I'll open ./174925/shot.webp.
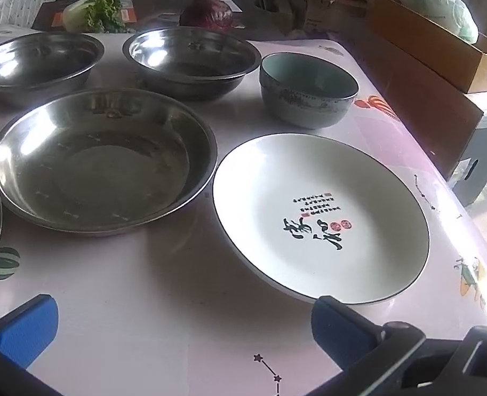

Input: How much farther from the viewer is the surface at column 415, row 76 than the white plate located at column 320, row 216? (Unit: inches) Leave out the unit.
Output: 26.3
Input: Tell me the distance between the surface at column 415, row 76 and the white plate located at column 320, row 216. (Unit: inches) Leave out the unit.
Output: 34.0
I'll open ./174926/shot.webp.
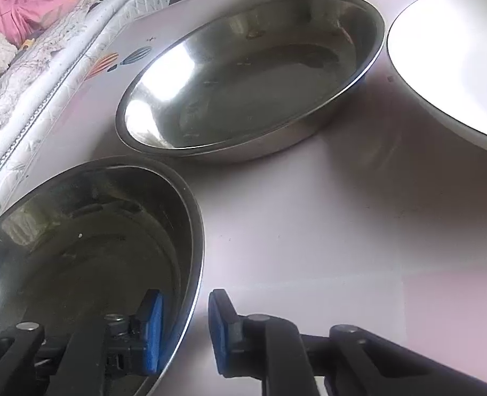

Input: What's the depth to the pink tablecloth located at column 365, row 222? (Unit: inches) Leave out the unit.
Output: 7.0
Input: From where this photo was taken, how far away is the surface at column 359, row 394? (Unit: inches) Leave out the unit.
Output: 2.6
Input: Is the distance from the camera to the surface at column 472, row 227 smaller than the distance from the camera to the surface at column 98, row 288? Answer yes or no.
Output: Yes.
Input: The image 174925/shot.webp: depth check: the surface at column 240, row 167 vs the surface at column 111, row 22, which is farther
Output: surface at column 111, row 22
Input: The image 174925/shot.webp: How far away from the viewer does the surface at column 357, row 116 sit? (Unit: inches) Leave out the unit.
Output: 19.6
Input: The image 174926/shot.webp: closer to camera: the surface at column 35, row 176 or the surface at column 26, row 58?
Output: surface at column 35, row 176
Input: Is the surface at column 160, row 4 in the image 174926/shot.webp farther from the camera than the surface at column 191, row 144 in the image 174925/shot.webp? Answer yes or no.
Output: Yes.
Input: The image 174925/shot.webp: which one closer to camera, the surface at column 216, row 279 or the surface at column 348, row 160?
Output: surface at column 216, row 279
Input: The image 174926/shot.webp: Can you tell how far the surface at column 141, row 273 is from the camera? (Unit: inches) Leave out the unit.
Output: 7.2
